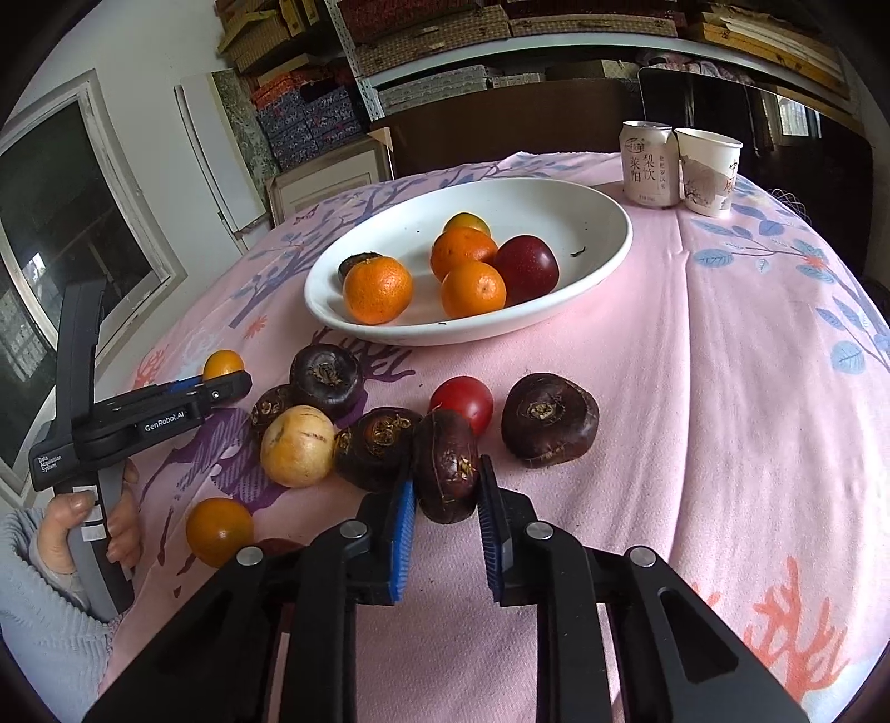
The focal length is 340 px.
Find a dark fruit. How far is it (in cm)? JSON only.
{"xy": [446, 466], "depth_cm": 10.9}
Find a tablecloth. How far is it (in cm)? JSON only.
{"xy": [723, 389], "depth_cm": 12.8}
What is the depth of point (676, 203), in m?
0.266
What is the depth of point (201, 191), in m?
0.979
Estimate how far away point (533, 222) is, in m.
0.286
